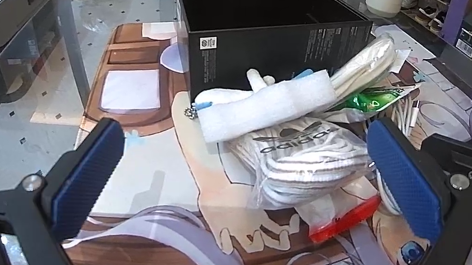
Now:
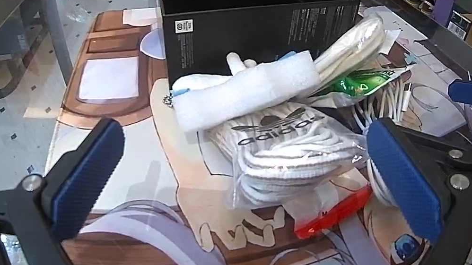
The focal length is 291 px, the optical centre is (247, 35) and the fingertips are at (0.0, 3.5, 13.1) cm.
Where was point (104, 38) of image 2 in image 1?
[124, 50]
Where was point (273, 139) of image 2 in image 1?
[293, 148]
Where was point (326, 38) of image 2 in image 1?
[340, 56]
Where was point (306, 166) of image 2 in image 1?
[324, 170]
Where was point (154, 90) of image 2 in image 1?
[175, 102]
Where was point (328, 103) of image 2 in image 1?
[341, 118]
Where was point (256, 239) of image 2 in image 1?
[273, 243]
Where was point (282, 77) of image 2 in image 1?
[301, 94]
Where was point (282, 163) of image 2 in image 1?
[302, 167]
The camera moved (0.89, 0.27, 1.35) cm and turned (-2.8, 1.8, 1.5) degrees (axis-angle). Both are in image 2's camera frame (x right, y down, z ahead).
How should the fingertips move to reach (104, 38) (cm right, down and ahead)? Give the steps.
Match in image 1: (124, 50)
Lens distortion: too large to triangulate
Estimated depth ≈ 30.5 cm
Right of the camera ≈ -16.3 cm
Down from the camera ≈ 0.3 cm
Offset = (right, down, depth) − fingertips = (-16.3, 0.3, 30.5) − (0.0, 3.5, 13.1) = (-16.3, -3.2, 17.4) cm
Would closing now pinch that exact spot? no
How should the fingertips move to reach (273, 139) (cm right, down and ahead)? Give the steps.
Match in image 1: (293, 148)
Lens distortion: too large to triangulate
Estimated depth ≈ 13.0 cm
Right of the camera ≈ 1.3 cm
Down from the camera ≈ 4.9 cm
Offset = (right, down, depth) − fingertips = (1.3, 4.9, 13.0) − (0.0, 3.5, 13.1) = (1.3, 1.4, -0.1) cm
Would closing now pinch that exact spot? maybe
